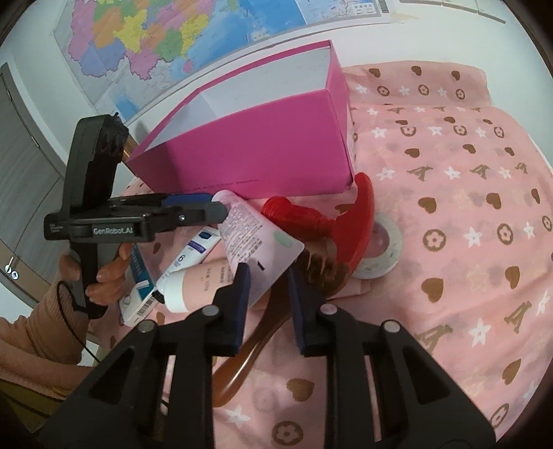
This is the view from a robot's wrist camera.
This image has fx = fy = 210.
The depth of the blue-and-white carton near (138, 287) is 205 mm.
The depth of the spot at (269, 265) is 122 mm.
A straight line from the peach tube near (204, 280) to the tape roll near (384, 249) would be 143 mm long.
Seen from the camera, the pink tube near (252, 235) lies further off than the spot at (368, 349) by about 83 mm.
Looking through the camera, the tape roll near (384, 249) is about 144 mm away.
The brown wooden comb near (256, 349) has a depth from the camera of 122 mm.
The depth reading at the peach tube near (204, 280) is 160 mm.
